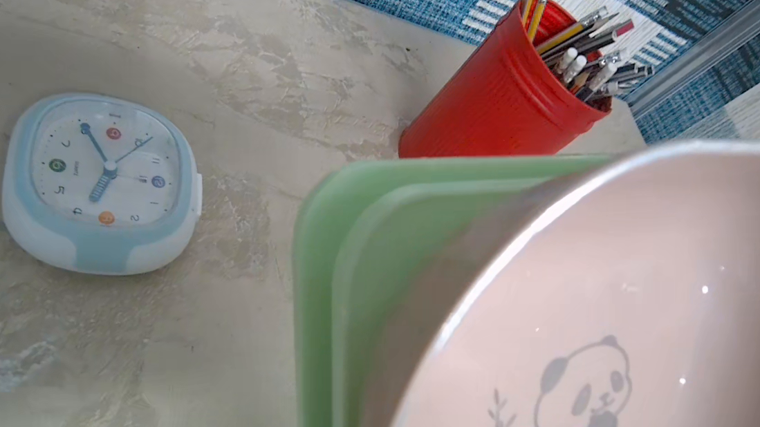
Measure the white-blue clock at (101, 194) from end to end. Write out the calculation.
Real span ≈ 10.0 cm
Endpoints: (88, 273), (117, 99)
Apparent span = sqrt((117 - 88)^2 + (273 - 99)^2) = 176 px
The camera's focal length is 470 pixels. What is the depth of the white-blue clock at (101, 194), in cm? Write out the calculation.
Depth = focal length * real span / apparent span = 470 * 10.0 / 176 = 26.7 cm
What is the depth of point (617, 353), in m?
0.128
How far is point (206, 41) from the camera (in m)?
0.379
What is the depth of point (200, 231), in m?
0.309
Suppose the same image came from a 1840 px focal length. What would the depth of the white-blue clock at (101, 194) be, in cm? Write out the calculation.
Depth = focal length * real span / apparent span = 1840 * 10.0 / 176 = 104.5 cm
